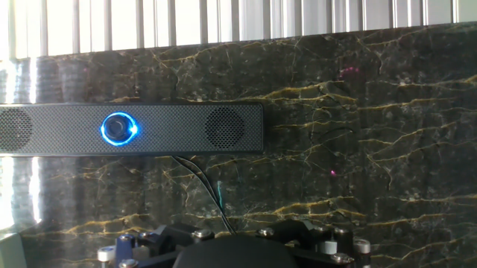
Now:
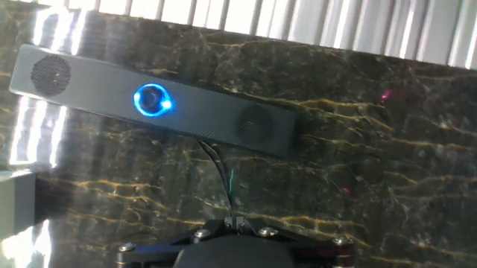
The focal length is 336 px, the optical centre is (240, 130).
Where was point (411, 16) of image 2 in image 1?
out of view
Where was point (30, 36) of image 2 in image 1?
out of view
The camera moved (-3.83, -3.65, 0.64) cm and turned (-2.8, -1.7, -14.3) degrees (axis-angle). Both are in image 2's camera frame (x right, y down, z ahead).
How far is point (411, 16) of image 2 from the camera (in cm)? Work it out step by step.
Same point in image 1: out of view, so can't triangulate
Estimated depth ≈ 38.6 cm
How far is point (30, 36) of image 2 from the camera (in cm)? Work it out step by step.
Same point in image 1: out of view, so can't triangulate
Estimated depth ≈ 39.2 cm
